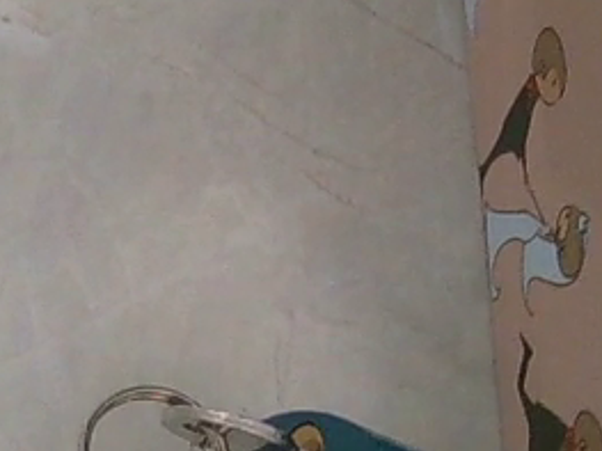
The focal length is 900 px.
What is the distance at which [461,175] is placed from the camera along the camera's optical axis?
0.580 feet

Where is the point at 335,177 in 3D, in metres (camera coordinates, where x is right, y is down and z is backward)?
(0.006, -0.009, -0.172)

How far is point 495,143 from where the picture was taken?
0.167 m

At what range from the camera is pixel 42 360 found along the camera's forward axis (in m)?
0.155

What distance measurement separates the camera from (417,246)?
6.78 inches

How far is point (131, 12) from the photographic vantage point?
6.78 inches

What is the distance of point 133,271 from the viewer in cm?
16.1

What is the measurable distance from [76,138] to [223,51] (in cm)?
3.3

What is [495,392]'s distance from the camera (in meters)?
0.169

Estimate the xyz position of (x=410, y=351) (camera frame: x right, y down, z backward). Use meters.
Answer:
(0.020, 0.023, -0.167)

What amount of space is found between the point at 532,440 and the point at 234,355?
52 mm

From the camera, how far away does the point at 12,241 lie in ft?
0.520

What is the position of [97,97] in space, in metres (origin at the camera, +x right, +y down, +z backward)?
(-0.039, -0.024, -0.167)

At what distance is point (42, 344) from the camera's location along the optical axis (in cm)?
15.5

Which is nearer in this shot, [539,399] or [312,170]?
[539,399]

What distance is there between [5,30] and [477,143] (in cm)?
9.3

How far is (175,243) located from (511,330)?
0.200ft

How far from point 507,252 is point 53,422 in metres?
0.084

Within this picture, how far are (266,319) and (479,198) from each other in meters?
0.047
